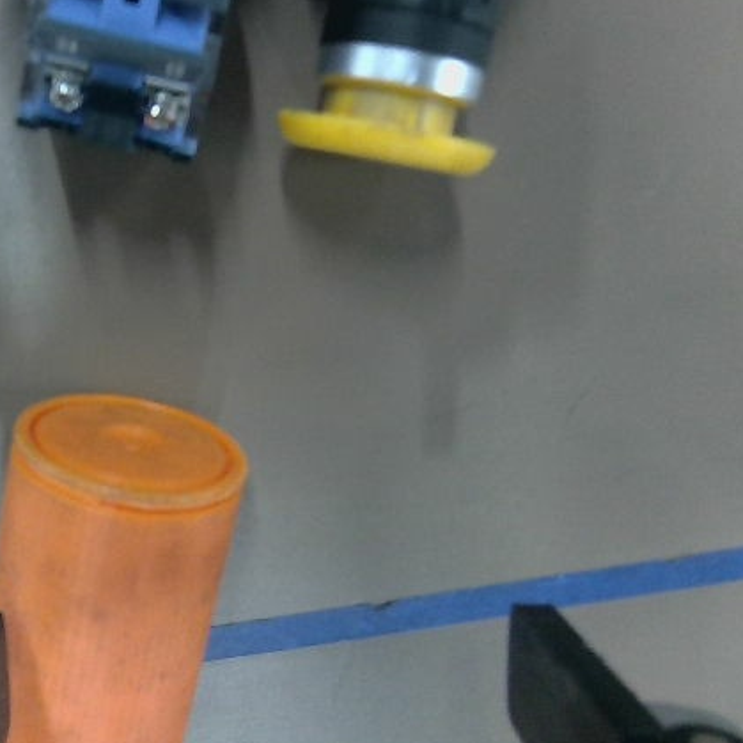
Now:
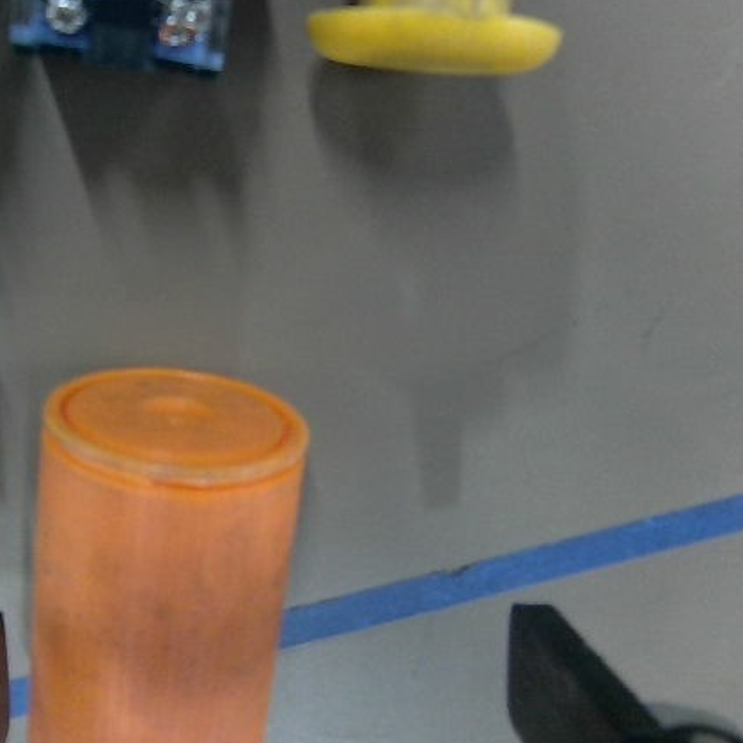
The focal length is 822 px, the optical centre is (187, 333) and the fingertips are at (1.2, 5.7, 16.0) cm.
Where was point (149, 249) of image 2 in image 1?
[127, 292]
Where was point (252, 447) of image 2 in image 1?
[195, 478]
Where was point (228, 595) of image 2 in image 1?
[159, 606]
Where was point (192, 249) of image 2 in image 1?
[165, 294]
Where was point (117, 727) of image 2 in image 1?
[49, 713]
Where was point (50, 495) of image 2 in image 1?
[11, 504]
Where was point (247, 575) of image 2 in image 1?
[178, 590]
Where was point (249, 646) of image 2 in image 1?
[174, 653]
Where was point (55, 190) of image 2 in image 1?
[47, 236]
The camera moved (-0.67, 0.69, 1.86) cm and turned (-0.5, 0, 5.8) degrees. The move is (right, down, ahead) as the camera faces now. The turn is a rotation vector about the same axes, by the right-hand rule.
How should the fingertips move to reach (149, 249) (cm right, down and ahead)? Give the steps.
Same point in image 1: (127, 292)
Lens distortion: small
Without the rotation = (127, 292) rotated by (0.5, 0, -5.8) degrees = (123, 291)
Disparity in y = 291 - 249 = 42 px
Pixels from centre = 291 - 333 = -42 px
Depth = (focal length * move down - pixels from centre * move ahead) / disparity = (822 * 0.69 - (-42) * 1.86) / 42 = (567.18 - (-78.12)) / 42 = 645.3 / 42 = 15.4 cm
Right of the camera = (x - centre x) * depth / focal length = (149 - 187) * 15.4 / 822 = -0.7 cm
Down from the camera = (y - centre y) * depth / focal length = (249 - 333) * 15.4 / 822 = -1.6 cm
Offset = (right, down, depth) - fingertips = (-0.7, -1.6, 15.4) - (1.2, 5.7, 16.0) = (-1.9, -7.3, -0.6) cm
Between the fingers? no
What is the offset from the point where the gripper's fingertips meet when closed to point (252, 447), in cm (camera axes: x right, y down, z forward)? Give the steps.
Same point in image 1: (195, 478)
Lens distortion: small
Without the rotation = (195, 478) rotated by (0.5, 0, -5.8) degrees = (209, 469)
Disparity in x = 209 - 252 = -43 px
Pixels from centre = 209 - 187 = 22 px
Depth = (focal length * move right - pixels from centre * move ahead) / disparity = (822 * (-0.67) - 22 * 1.86) / (-43) = (-550.74 - 40.92) / (-43) = -591.66 / (-43) = 13.8 cm
Right of the camera = (x - centre x) * depth / focal length = (252 - 187) * 13.8 / 822 = 1.1 cm
Down from the camera = (y - centre y) * depth / focal length = (447 - 333) * 13.8 / 822 = 1.9 cm
Offset = (right, down, depth) - fingertips = (1.1, 1.9, 13.8) - (1.2, 5.7, 16.0) = (-0.1, -3.8, -2.2) cm
Between the fingers? no
